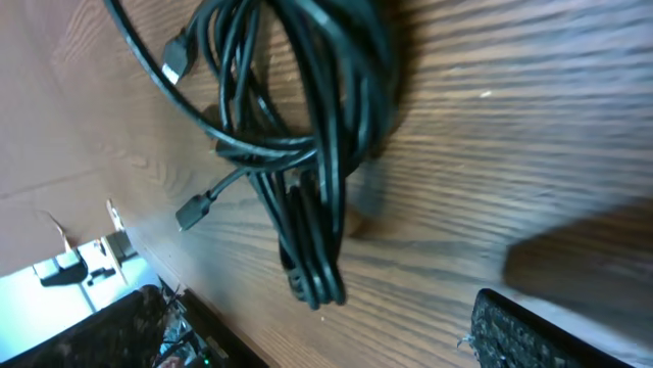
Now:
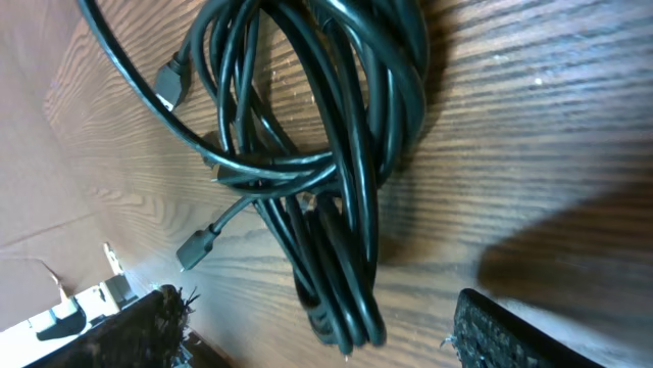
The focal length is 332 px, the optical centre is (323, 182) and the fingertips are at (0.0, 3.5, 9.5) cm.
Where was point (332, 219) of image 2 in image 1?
[310, 195]
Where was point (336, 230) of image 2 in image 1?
[311, 205]
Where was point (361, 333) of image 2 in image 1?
[326, 293]
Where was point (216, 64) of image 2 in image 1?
[219, 47]
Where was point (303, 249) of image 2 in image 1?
[285, 219]
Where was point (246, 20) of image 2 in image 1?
[248, 9]
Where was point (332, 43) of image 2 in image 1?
[320, 41]
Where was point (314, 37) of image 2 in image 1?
[307, 32]
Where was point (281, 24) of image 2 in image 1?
[280, 15]
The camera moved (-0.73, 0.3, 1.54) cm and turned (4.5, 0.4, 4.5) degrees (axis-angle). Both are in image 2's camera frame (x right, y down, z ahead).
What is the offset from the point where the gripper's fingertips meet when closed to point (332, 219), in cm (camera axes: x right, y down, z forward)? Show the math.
In image 1: (310, 195)
Lens distortion: small
Without the rotation = (310, 195) rotated by (-4.5, -0.4, -4.5) degrees = (310, 222)
Parallax in x = 310 - 332 = -22 px
Pixels from centre = 310 - 323 = -13 px
Depth = (focal length × move right - pixels from centre × move ahead) / parallax = (332 × (-0.73) - (-13) × 1.54) / (-22) = (-242.36 - (-20.02)) / (-22) = -222.34 / (-22) = 10.1 cm
Right of the camera = (x - centre x) × depth / focal length = (332 - 323) × 10.1 / 332 = 0.3 cm
Down from the camera = (y - centre y) × depth / focal length = (219 - 182) × 10.1 / 332 = 1.1 cm
From the fingertips = (right, down, depth) - fingertips = (0.3, 1.1, 10.1) - (0.0, 3.5, 9.5) = (0.3, -2.4, 0.6) cm
Would closing now pinch that exact spot? no
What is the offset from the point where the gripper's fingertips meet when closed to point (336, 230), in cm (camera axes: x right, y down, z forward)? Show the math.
In image 1: (311, 205)
Lens distortion: small
Without the rotation = (311, 205) rotated by (-4.5, -0.4, -4.5) degrees = (311, 232)
Parallax in x = 311 - 336 = -25 px
Pixels from centre = 311 - 323 = -12 px
Depth = (focal length × move right - pixels from centre × move ahead) / parallax = (332 × (-0.73) - (-12) × 1.54) / (-25) = (-242.36 - (-18.48)) / (-25) = -223.88 / (-25) = 9.0 cm
Right of the camera = (x - centre x) × depth / focal length = (336 - 323) × 9.0 / 332 = 0.4 cm
Down from the camera = (y - centre y) × depth / focal length = (230 - 182) × 9.0 / 332 = 1.3 cm
From the fingertips = (right, down, depth) - fingertips = (0.4, 1.3, 9.0) - (0.0, 3.5, 9.5) = (0.4, -2.2, -0.5) cm
Would closing now pinch that exact spot? no
